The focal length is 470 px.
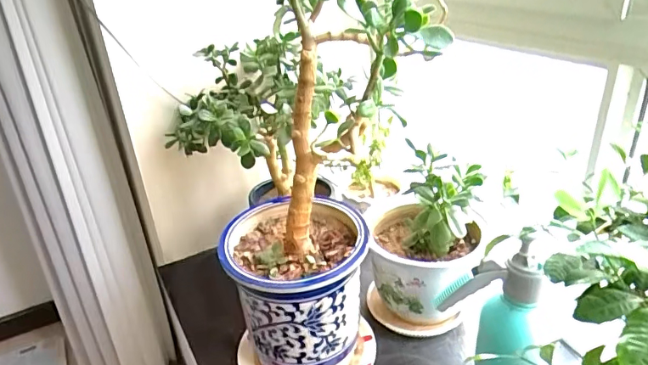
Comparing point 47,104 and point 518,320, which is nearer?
point 518,320

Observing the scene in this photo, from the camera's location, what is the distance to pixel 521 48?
0.838m

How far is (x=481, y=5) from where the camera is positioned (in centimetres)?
81.1

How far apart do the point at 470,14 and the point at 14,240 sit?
70.16 inches

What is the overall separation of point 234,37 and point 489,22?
480 millimetres

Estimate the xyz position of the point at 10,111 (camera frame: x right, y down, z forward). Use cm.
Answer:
(-80.4, -18.2, 121.6)

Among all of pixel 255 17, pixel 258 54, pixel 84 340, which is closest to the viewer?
pixel 255 17

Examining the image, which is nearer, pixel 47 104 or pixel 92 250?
pixel 47 104

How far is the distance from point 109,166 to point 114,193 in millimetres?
88

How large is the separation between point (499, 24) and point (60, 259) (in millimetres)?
1414

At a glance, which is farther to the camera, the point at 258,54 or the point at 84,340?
the point at 84,340

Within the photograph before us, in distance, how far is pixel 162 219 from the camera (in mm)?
1353

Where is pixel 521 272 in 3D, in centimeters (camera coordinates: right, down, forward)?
(31.1, 14.1, 74.5)

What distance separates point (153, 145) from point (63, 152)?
30.5 centimetres

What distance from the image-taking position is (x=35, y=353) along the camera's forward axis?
187.9cm

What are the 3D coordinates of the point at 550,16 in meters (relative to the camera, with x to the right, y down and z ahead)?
(0.370, -0.271, 0.773)

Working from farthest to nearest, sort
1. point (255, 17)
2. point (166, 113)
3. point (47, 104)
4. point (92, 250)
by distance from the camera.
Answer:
point (92, 250)
point (47, 104)
point (166, 113)
point (255, 17)

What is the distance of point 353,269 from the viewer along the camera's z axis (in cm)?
76.6

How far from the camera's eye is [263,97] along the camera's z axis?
1043mm

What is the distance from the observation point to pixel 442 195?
89.4 centimetres

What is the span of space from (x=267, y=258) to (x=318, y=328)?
0.475 feet

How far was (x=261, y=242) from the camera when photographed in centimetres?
88.1

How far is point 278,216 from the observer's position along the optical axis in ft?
3.008
